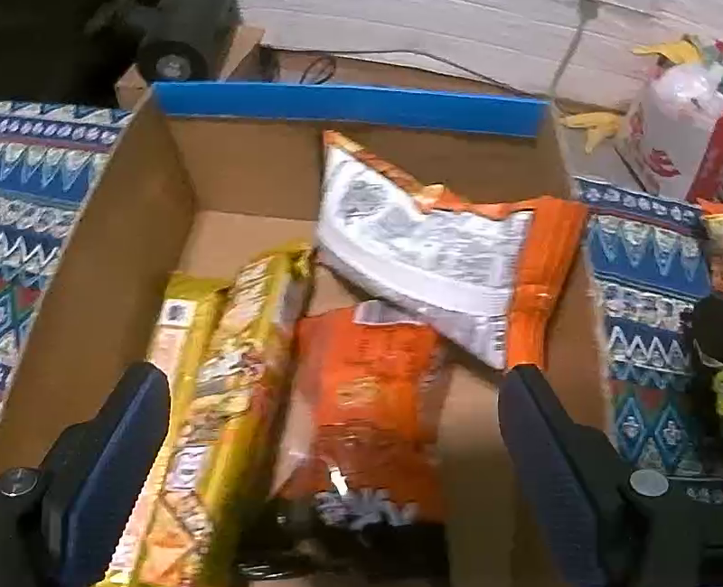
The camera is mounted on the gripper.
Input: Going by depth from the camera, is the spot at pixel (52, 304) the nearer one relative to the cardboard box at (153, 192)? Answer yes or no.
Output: Yes
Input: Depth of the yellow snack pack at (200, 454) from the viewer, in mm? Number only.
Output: 238
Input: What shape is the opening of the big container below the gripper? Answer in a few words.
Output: Roughly rectangular
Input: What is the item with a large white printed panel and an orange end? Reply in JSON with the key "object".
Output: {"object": "snack bag"}
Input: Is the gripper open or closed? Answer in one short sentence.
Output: The gripper is open.
